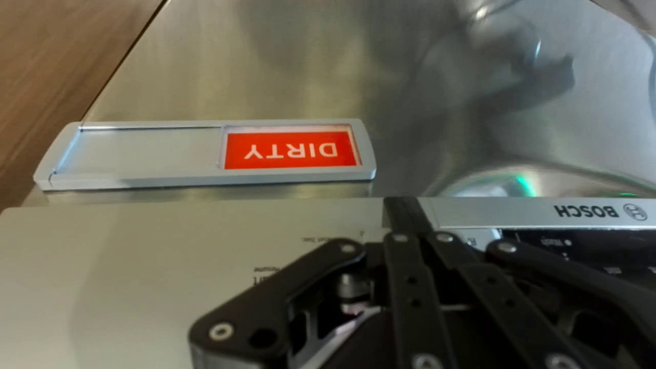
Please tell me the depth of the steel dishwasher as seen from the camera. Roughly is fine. approximately 32 cm
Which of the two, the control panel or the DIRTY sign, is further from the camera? the DIRTY sign
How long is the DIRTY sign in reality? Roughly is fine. approximately 18 cm
